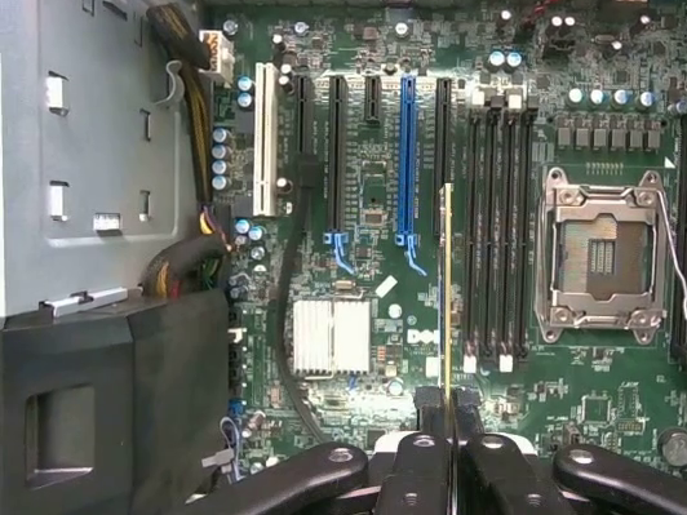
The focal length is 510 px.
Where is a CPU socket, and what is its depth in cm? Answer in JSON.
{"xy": [603, 253], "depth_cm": 29.7}
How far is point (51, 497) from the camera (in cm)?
16.9
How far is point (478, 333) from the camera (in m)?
0.298
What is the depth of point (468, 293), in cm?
29.9
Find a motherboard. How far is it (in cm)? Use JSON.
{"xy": [375, 174], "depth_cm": 29.9}
